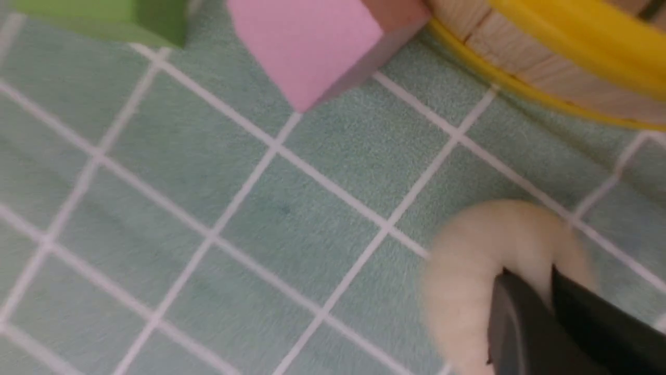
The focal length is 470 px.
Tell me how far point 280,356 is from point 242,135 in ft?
0.286

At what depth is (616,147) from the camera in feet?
0.518

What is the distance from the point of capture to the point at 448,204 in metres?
0.170

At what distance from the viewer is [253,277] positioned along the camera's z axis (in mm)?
184

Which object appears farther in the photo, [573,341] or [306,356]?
[306,356]

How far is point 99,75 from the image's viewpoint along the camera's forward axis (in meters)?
0.184

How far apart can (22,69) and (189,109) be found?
71 millimetres

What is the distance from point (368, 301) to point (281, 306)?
0.111 ft

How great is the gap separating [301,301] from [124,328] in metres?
0.075

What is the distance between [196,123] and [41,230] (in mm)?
81

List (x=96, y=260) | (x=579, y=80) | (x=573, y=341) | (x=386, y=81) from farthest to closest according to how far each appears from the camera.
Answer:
(x=96, y=260) → (x=386, y=81) → (x=579, y=80) → (x=573, y=341)

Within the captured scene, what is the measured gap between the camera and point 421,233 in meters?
0.173

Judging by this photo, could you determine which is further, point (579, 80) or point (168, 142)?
point (168, 142)

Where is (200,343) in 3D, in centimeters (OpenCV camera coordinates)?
(-5.7, 5.9, 18.8)

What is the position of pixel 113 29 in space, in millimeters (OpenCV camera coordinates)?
(-75, -55, 156)

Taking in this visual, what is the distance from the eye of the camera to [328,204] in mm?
177

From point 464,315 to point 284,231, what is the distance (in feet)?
0.258

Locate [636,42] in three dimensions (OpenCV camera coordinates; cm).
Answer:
(6.0, -3.1, 9.7)

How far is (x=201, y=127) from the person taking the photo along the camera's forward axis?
181mm

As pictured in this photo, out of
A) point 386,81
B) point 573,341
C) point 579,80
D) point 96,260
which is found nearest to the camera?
point 573,341

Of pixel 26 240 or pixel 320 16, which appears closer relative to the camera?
pixel 320 16

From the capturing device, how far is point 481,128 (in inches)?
6.52

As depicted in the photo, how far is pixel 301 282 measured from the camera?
0.181 m
